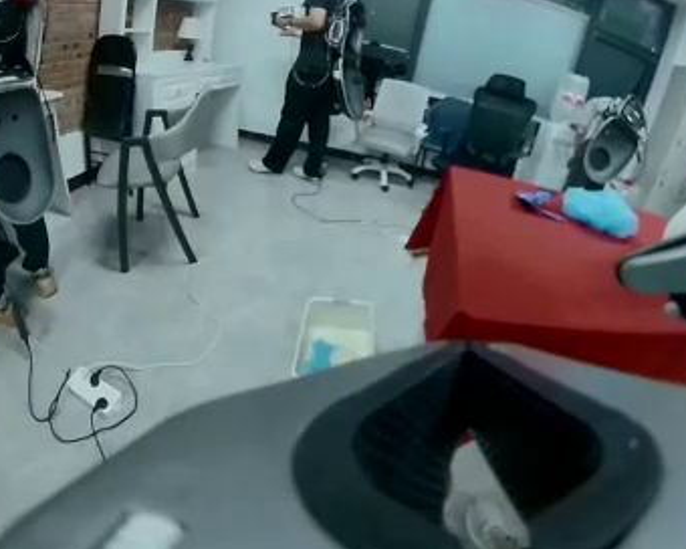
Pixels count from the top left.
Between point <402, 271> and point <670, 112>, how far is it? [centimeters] Roughly 307.4 cm.
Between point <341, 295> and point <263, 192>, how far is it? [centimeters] Roughly 110.8 cm.
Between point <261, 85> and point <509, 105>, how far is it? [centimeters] Roughly 229.1 cm.
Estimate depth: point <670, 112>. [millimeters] 1459 mm from the camera.
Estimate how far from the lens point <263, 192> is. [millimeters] It's about 2208 mm away.
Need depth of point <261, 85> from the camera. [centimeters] It's about 264.7 cm away.
